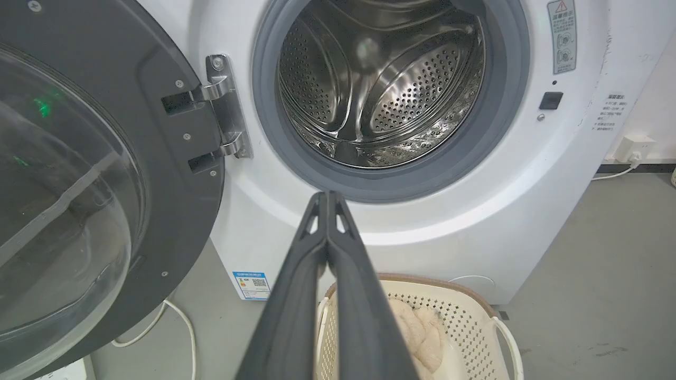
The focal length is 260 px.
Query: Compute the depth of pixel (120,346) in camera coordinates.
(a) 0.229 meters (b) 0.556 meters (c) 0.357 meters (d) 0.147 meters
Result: (b) 0.556 meters
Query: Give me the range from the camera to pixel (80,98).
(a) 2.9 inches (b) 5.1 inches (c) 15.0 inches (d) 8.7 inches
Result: (d) 8.7 inches
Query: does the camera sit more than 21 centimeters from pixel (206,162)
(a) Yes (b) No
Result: (a) Yes
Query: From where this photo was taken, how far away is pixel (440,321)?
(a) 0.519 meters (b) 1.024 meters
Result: (a) 0.519 meters
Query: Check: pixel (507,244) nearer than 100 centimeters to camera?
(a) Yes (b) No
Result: (a) Yes
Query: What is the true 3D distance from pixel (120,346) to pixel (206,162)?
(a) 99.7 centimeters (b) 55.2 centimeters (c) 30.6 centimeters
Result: (b) 55.2 centimeters
